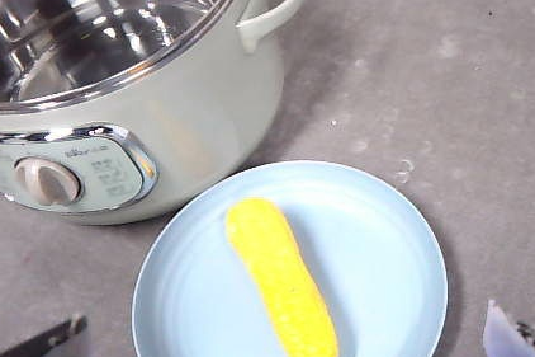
Suppose the picture is rotated 270 degrees counterclockwise. Is the lid then in the top or bottom half?
top
With x counting up from the image's left edge, would assigning the tan knob's x to the corn by mistake give an x that is too large or too small?
too small
Which way, right or left, would the lid travel in the picture if someone kicked it straight at the corn?
right
Turning the picture 90 degrees anticlockwise into portrait, which half would hold the tan knob, the top or bottom?
bottom
